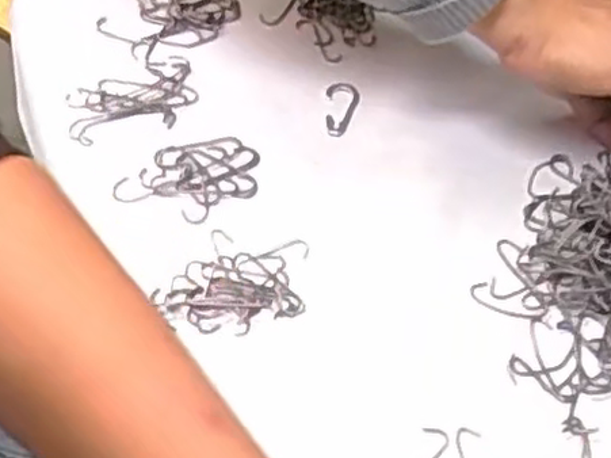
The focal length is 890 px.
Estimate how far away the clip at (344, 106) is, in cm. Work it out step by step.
Endpoints: (343, 82), (340, 137)
Physical span ≈ 3.0 cm
Span in pixels = √((343 − 340)² + (137 − 82)²) = 55 px
Distance from the camera = focal length × physical span ÷ span in pixels = 890 × 3.0 ÷ 55 = 48.5 cm
